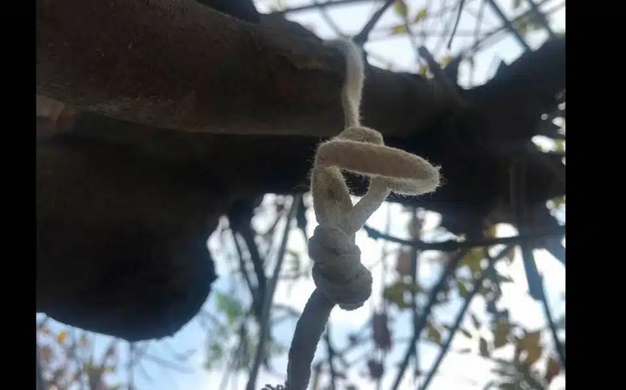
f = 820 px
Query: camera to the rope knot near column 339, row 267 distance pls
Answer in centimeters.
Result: approx. 26.8 cm
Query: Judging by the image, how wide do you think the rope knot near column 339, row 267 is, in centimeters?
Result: approx. 1.7 cm
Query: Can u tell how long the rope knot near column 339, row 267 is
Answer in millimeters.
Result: approx. 30 mm
